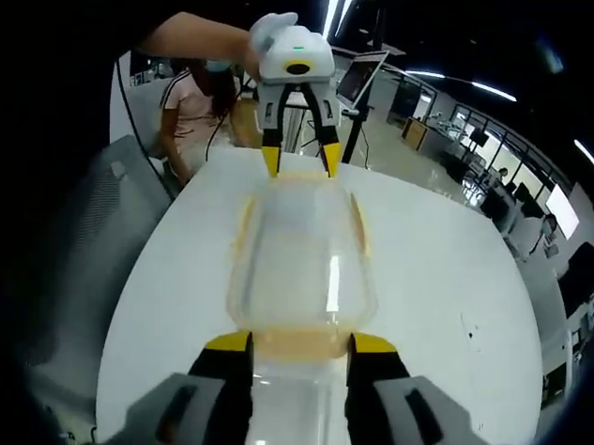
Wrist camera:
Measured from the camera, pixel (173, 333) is 17.6 cm away.
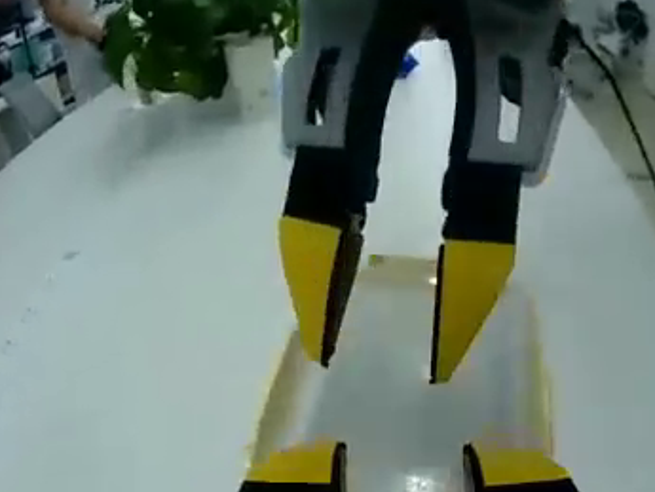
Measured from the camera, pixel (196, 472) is 20.2 cm away.
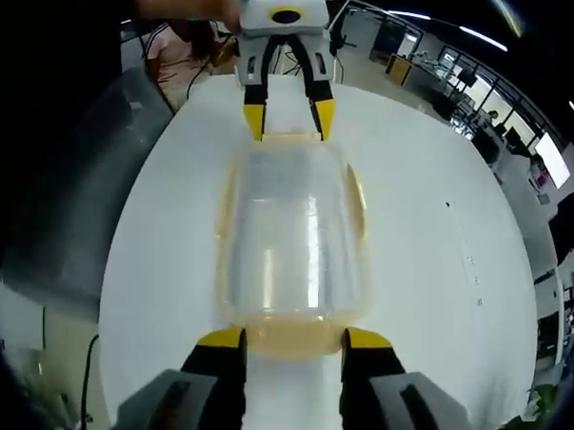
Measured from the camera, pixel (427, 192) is 33.3 cm away.
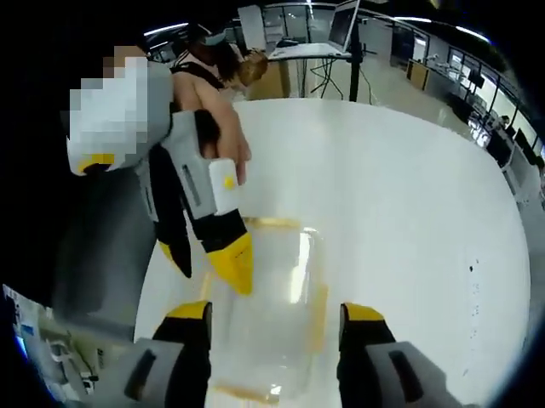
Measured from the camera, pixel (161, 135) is 8.2 cm away.
